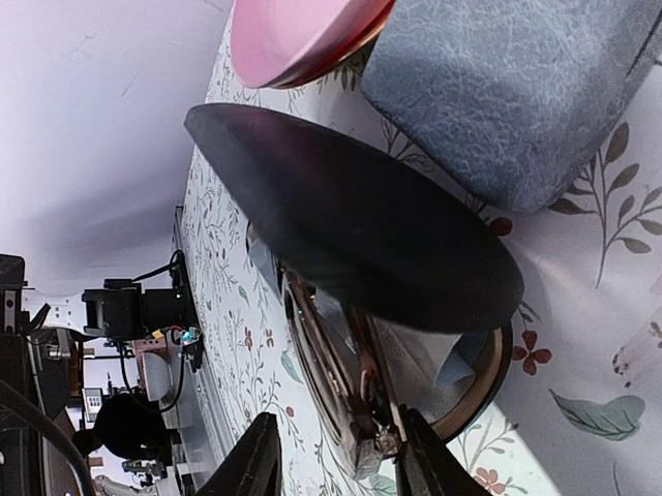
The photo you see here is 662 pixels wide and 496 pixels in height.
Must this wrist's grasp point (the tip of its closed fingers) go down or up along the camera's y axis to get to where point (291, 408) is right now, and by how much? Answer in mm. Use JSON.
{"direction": "down", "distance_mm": 54}

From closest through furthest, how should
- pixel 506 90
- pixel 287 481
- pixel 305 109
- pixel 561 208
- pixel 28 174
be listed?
pixel 506 90
pixel 561 208
pixel 305 109
pixel 287 481
pixel 28 174

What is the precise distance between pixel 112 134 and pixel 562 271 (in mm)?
631

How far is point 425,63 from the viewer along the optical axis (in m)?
0.078

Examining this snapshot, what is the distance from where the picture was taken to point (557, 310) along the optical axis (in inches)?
3.21

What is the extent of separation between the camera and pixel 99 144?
1.627 ft

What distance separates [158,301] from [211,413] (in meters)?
0.175

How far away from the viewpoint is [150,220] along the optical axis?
64.3 cm

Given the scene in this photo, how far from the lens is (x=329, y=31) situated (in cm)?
10.4

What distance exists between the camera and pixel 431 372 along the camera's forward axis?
0.091 meters

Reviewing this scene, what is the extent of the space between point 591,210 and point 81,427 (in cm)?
394.0

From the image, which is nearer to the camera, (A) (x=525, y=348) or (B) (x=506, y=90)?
(B) (x=506, y=90)

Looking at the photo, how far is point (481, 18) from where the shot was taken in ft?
0.206

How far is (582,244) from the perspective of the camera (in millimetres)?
76

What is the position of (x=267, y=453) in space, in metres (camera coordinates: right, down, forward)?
(-0.017, 0.055, 0.082)

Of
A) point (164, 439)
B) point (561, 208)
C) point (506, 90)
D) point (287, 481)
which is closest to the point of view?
point (506, 90)

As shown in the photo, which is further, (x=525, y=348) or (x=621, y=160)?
(x=525, y=348)

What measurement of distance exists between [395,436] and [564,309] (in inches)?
2.26

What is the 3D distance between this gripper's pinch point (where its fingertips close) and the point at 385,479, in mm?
72

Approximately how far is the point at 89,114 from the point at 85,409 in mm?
3401

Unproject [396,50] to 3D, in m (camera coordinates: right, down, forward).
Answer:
(0.018, -0.054, 0.086)

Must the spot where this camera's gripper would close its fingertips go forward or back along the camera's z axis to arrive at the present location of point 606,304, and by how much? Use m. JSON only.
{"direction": "back", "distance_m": 0.024}

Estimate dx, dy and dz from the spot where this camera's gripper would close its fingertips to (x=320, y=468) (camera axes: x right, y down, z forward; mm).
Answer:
(-9, 81, 89)

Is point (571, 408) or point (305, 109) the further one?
point (305, 109)

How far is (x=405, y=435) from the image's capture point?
84 millimetres

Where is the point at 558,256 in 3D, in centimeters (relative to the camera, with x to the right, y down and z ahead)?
(6.1, 0.3, 8.2)

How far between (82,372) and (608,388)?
420.6cm
